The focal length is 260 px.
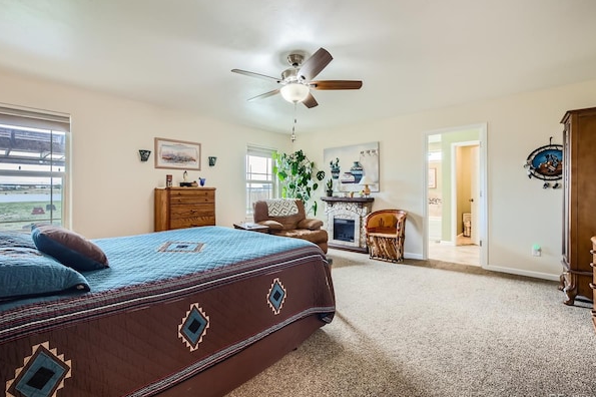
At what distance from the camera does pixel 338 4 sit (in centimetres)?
185

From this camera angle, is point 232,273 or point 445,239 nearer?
point 232,273

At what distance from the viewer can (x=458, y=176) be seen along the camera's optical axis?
6205 mm

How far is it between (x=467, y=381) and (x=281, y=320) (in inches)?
45.7

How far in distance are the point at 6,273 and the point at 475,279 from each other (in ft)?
14.0

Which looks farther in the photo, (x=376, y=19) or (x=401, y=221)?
(x=401, y=221)

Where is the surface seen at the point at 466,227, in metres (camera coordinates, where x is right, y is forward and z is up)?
(3.96, 6.32, -0.67)

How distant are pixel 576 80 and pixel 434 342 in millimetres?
3620

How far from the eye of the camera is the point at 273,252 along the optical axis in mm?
1871

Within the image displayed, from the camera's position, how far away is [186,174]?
175 inches

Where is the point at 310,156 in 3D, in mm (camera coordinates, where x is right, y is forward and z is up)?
(268, 6028, 952)

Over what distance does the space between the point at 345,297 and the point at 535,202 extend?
9.60 ft

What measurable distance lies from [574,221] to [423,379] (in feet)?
7.66

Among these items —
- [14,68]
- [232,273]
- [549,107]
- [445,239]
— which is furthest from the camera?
[445,239]

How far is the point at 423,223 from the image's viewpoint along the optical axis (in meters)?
4.46

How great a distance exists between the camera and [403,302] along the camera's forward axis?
9.05 ft

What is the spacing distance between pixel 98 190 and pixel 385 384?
3.93 m

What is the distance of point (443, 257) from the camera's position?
185 inches

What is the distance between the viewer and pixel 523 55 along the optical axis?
2588 mm

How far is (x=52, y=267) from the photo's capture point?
104cm

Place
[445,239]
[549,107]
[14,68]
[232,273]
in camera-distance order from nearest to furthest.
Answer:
[232,273]
[14,68]
[549,107]
[445,239]

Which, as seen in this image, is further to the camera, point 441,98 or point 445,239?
point 445,239

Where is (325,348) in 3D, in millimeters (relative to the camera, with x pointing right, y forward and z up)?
(194, 1946, -1088)
